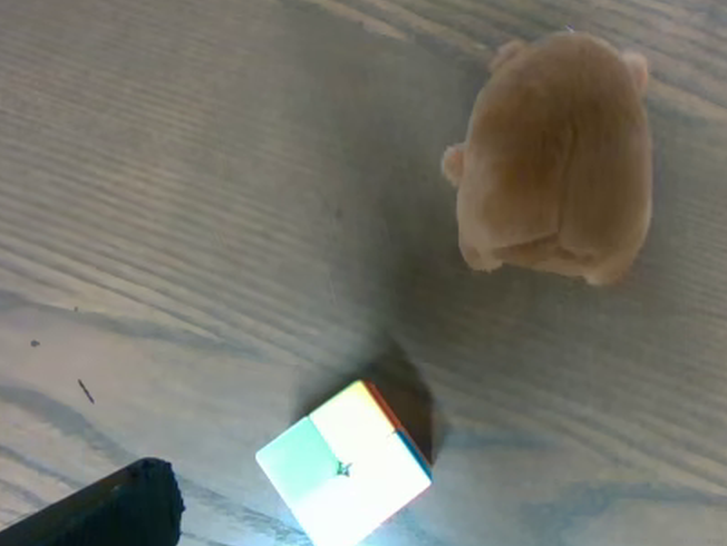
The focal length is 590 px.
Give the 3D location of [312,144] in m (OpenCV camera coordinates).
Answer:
(-0.025, -0.067, 0.313)

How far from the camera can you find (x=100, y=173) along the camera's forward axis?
12.67 inches

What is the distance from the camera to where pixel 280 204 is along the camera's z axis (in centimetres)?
30.8

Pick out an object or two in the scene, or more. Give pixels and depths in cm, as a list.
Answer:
- small multicoloured cube [347,468]: 22.6 cm

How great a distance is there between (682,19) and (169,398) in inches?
13.21

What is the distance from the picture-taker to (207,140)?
32.0 cm

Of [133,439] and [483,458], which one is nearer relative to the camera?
[483,458]

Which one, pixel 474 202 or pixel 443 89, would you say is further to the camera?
pixel 443 89

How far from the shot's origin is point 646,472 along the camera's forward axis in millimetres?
260

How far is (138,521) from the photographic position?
0.093 meters

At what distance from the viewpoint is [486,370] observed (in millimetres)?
278

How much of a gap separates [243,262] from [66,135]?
0.384 feet

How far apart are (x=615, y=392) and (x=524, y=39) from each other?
0.637ft

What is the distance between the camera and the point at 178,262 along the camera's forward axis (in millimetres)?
307

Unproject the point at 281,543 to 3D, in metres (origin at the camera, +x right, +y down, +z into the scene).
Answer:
(-0.036, 0.123, 0.273)

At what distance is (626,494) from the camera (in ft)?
0.848

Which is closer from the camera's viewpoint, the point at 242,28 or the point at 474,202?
the point at 474,202

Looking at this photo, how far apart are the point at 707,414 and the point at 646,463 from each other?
39mm
